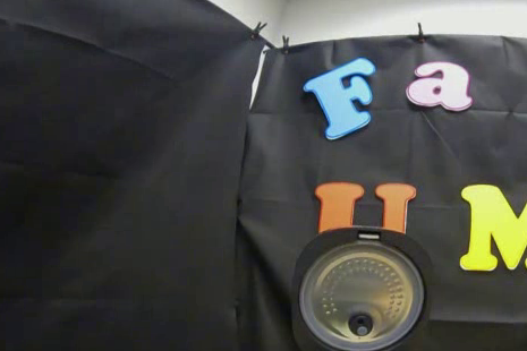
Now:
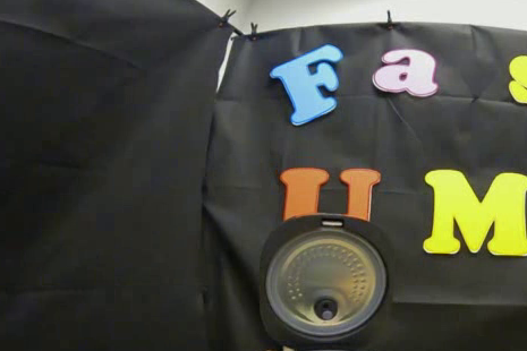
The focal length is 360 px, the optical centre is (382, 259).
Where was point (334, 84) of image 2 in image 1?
[368, 98]
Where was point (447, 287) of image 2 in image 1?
[484, 304]
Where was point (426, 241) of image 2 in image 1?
[463, 258]
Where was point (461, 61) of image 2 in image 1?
[495, 74]
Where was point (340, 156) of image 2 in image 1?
[375, 171]
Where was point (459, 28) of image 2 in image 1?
[491, 40]
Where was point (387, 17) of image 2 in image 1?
[417, 29]
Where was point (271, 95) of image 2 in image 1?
[305, 109]
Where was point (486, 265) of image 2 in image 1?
[524, 282]
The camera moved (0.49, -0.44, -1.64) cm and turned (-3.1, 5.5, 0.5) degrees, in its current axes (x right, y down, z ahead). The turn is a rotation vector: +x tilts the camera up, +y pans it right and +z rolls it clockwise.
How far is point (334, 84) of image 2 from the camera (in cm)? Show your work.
In image 1: (368, 98)
Lens distortion: too large to triangulate
Estimated depth ≈ 113.5 cm
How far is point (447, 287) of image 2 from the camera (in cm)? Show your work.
In image 1: (484, 304)
Lens distortion: too large to triangulate
Estimated depth ≈ 104.5 cm
